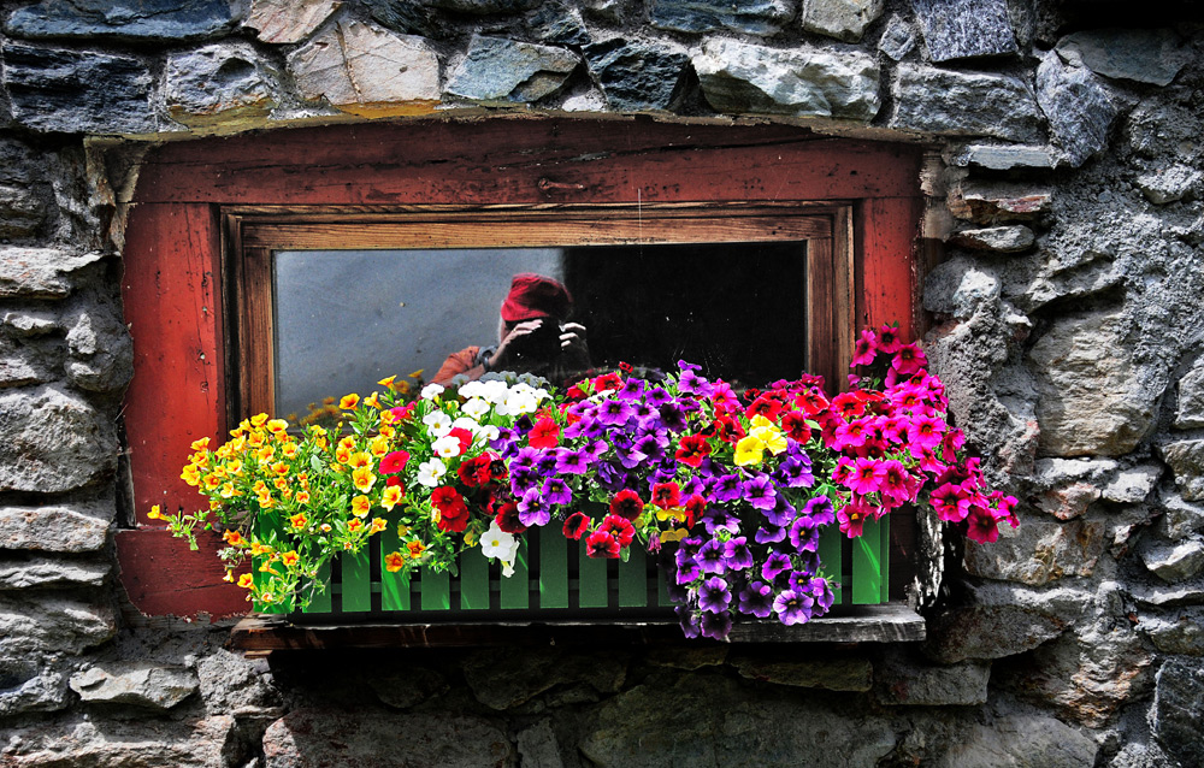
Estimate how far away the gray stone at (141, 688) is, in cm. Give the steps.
Endpoints: (70, 677), (194, 690)
True size ≈ 27.0 cm
Size in the image = √((194 − 70)² + (690 − 677)²) = 125 px
Focal length ≈ 840 px
Distance = focal length × true size ÷ size in the image = 840 × 27.0 ÷ 125 = 181.4 cm
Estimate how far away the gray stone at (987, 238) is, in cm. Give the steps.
Endpoints: (949, 241), (1034, 236)
True size ≈ 18.2 cm
Size in the image = √((1034 − 949)² + (241 − 236)²) = 85 px
Distance = focal length × true size ÷ size in the image = 840 × 18.2 ÷ 85 = 179.9 cm
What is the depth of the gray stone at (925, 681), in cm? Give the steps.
Endpoints: (874, 677), (989, 679)
True size ≈ 25.4 cm
Size in the image = √((989 − 874)² + (679 − 677)²) = 115 px
Distance = focal length × true size ÷ size in the image = 840 × 25.4 ÷ 115 = 185.5 cm
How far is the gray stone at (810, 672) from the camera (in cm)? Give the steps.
Endpoints: (740, 674), (872, 674)
True size ≈ 29.0 cm
Size in the image = 872 − 740 = 132 px
Distance = focal length × true size ÷ size in the image = 840 × 29.0 ÷ 132 = 184.5 cm
